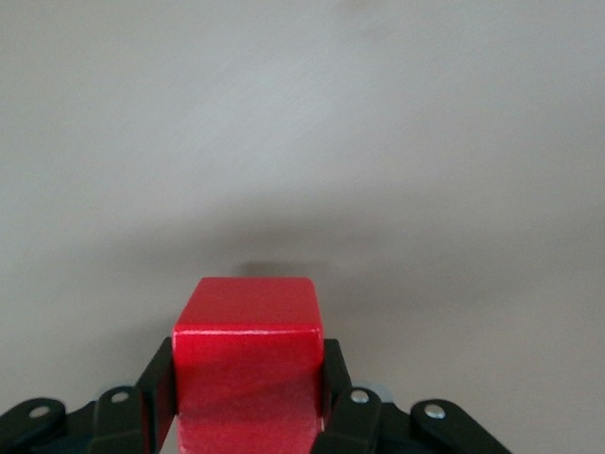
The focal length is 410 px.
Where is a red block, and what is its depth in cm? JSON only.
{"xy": [248, 332], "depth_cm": 12.7}
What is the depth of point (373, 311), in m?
0.249
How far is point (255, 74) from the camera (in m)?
0.235
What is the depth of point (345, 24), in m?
0.235
